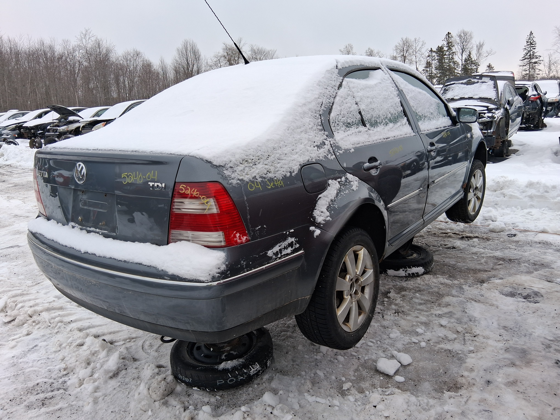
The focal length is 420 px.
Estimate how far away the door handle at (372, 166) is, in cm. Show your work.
Edges: (362, 168), (381, 164)
Real size ≈ 9.4 cm
Apparent size = √((381 − 362)² + (168 − 164)²) = 19 px
Depth = focal length × real size / apparent size = 420 × 9.4 / 19 = 207.8 cm
